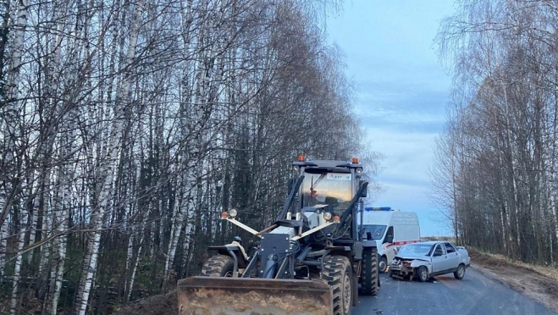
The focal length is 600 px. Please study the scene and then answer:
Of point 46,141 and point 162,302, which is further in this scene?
point 162,302

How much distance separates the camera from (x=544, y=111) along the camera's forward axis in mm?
29375

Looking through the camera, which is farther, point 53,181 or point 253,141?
point 253,141

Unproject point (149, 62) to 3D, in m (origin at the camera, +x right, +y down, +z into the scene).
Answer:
(-1.66, -1.22, 7.67)

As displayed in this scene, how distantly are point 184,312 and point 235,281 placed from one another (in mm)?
890

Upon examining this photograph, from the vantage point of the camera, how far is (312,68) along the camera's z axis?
25156 millimetres

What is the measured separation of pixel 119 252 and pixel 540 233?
27.9 meters

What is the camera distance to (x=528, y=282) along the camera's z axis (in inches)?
866

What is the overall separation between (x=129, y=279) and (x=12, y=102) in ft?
21.3

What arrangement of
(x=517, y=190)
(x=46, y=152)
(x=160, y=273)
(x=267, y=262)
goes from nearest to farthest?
(x=46, y=152) < (x=267, y=262) < (x=160, y=273) < (x=517, y=190)

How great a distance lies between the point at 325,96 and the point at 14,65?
23.0 m

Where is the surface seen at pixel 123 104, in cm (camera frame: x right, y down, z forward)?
(-198, -67, 760)

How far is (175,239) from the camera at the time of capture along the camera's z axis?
1430 centimetres

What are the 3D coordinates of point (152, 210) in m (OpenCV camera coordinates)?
(-2.51, 1.05, 11.91)

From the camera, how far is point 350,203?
13820 millimetres

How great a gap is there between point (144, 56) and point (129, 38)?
9.56 feet

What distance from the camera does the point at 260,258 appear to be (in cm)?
1034

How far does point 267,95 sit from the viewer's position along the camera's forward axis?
20062 mm

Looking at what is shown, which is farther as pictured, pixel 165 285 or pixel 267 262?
pixel 165 285

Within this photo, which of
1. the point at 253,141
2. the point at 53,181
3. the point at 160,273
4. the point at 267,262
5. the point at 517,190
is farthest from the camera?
the point at 517,190

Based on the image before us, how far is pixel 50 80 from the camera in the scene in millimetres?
6812

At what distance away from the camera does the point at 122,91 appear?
362 inches

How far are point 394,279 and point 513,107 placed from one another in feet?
46.7
